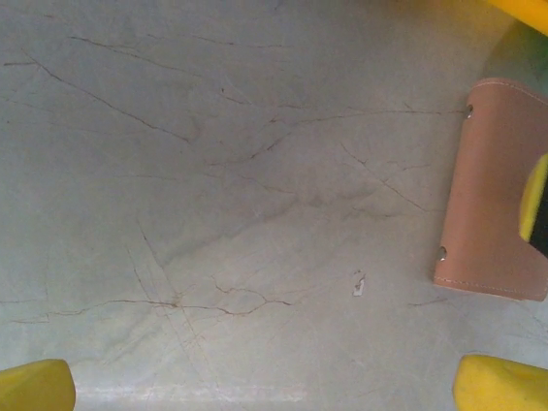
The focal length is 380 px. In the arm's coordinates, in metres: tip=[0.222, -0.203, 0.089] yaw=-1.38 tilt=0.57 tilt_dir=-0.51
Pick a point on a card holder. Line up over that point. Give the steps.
Card holder: at (511, 126)
Where the gripper would land: (196, 313)
Error right in the picture ≈ 0.150 m
Error up in the picture ≈ 0.083 m
Picture right, in the arm's axes = (cos(yaw), sin(yaw)) = (cos(-1.38), sin(-1.38)) = (0.190, -0.982)
Picture up, in the arm's axes = (-sin(yaw), cos(yaw)) = (0.982, 0.190)
Move = error right · picture right + error up · picture up = 0.150 · (0.190, -0.982) + 0.083 · (0.982, 0.190) = (0.110, -0.132) m
Goal = tip + move = (0.222, -0.203) + (0.110, -0.132) = (0.332, -0.335) m
Distance to move = √(0.110² + (-0.132)²) = 0.172 m
Already lined up (within 0.02 m)? 0.172 ≥ 0.02, so no
